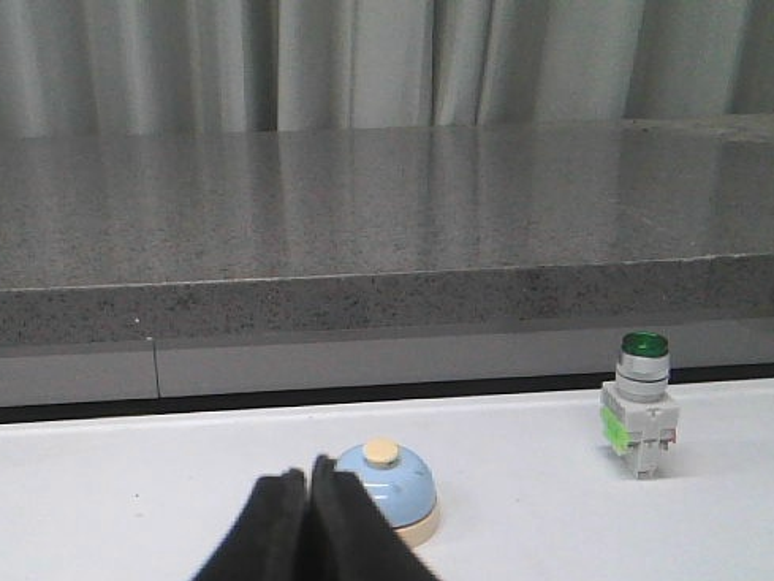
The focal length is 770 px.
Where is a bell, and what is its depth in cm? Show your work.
Pixel: (393, 491)
Opposite edges: (363, 445), (438, 526)
Size in the image = √((438 − 363)² + (526 − 445)²) = 110 px
Real size ≈ 5.9 cm
Depth = focal length × real size / size in the image = 770 × 5.9 / 110 = 41.3 cm
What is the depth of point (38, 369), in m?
0.525
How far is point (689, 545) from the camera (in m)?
0.400
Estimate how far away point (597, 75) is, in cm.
113.1
